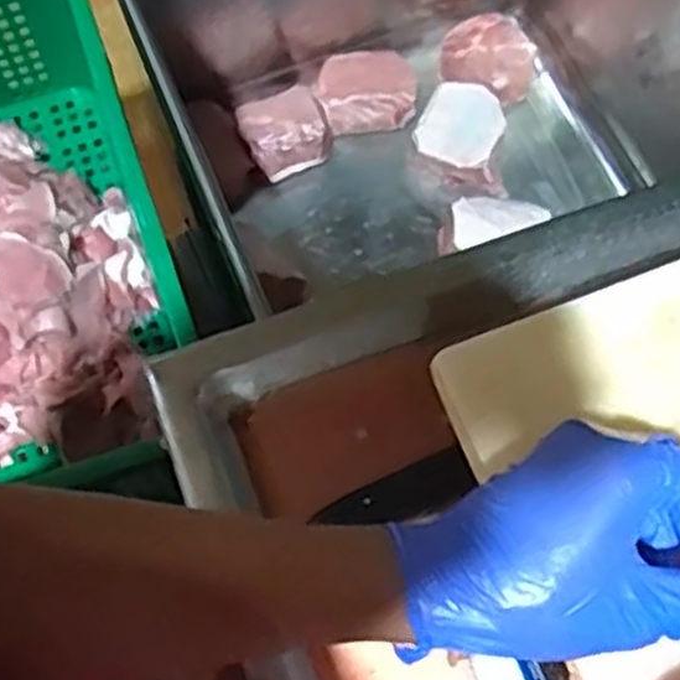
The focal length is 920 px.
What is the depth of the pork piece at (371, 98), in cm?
140.4
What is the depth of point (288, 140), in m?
1.360
